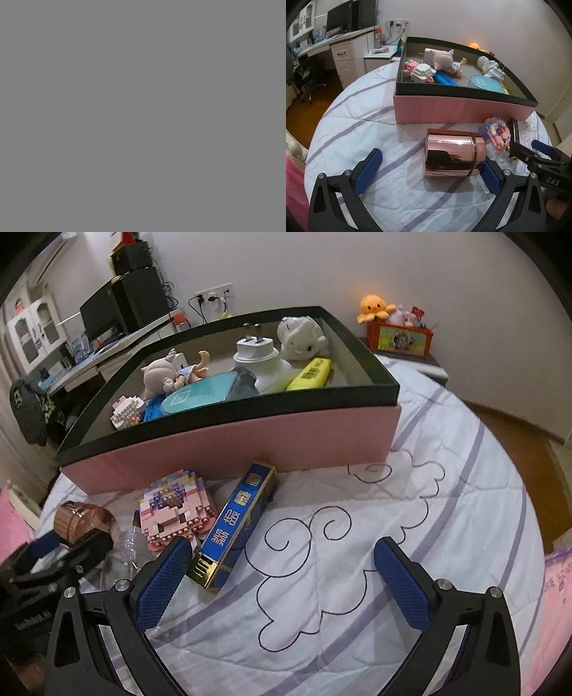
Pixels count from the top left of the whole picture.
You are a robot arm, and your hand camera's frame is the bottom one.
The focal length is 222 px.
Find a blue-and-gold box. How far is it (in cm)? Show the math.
Location: (237, 525)
Edges: (218, 516), (252, 533)
Size in pixels = √((252 - 218)² + (533 - 516)²) = 38 px
Real size ≈ 2.1 cm
Distance = focal length · real size / size in pixels = 222 · 2.1 / 38 = 12.3 cm
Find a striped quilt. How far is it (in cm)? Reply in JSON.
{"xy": [358, 553], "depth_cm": 10.9}
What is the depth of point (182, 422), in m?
0.11
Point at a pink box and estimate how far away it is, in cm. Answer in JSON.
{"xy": [251, 443], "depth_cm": 12.5}
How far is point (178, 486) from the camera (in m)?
0.13
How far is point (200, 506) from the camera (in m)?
0.12
